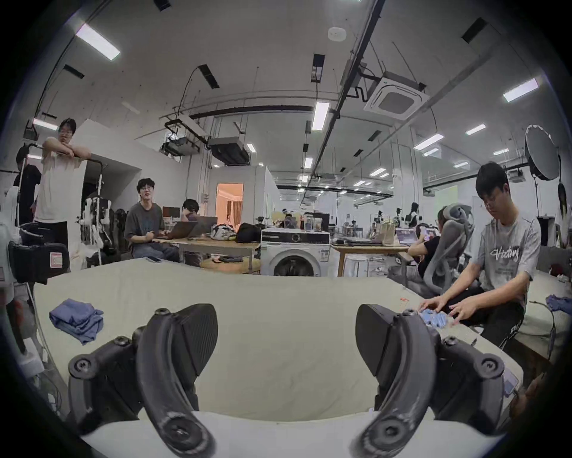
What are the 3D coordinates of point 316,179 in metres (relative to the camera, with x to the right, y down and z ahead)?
(1.605, -2.594, 8.514)

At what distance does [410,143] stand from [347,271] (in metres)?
6.312

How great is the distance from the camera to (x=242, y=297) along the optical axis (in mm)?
752

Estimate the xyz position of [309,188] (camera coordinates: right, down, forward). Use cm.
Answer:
(117.0, -208.8, 840.9)

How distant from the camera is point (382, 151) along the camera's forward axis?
6206 millimetres

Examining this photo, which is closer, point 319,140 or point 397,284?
point 397,284

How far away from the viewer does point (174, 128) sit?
4031 mm

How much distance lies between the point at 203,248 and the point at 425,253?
1.834 m

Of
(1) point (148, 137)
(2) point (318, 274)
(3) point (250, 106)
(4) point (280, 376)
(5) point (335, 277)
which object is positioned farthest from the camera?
(1) point (148, 137)

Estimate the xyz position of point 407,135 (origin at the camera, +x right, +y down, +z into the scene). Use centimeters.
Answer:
(492.9, -380.4, 498.8)

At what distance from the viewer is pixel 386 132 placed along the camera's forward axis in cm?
583.0

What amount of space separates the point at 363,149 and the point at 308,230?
28.214 ft

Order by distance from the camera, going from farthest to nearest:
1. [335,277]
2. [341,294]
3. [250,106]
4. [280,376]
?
1. [250,106]
2. [335,277]
3. [341,294]
4. [280,376]

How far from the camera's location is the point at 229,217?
6736 mm

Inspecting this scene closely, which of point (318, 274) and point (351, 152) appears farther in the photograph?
point (351, 152)

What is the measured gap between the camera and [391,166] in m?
6.171

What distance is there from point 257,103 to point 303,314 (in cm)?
614.7

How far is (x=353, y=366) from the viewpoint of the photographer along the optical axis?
0.316m

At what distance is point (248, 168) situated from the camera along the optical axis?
20.464 feet

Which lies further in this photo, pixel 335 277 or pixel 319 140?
pixel 319 140

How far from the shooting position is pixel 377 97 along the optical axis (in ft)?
7.125

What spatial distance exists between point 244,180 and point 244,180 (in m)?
0.024

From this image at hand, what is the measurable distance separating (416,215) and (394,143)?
13.166ft
